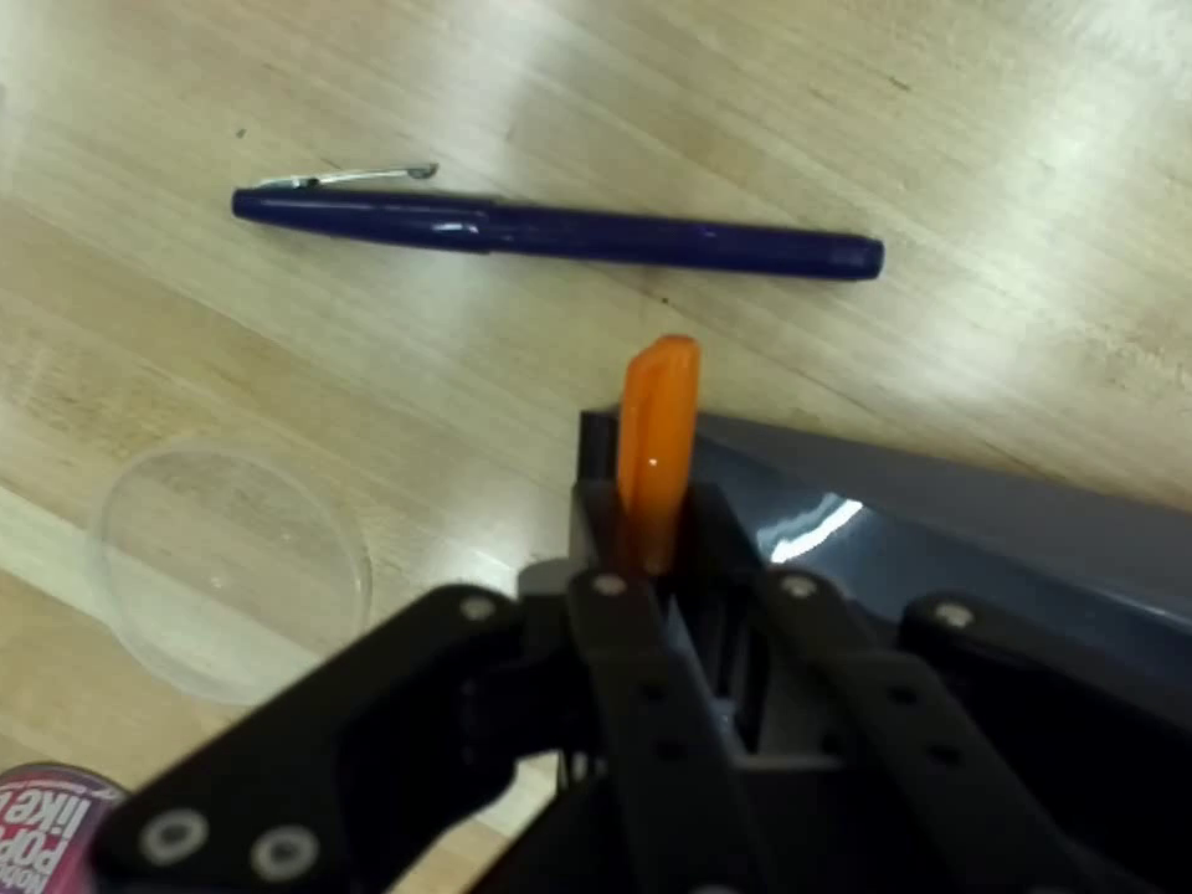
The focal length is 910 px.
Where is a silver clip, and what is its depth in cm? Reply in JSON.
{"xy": [420, 171], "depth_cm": 20.4}
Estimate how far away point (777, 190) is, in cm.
19.3
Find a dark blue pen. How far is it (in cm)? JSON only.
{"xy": [447, 221], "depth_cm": 19.7}
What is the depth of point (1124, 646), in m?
0.198
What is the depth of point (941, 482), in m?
0.196
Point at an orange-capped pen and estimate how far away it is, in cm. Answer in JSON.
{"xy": [663, 370], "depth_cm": 15.4}
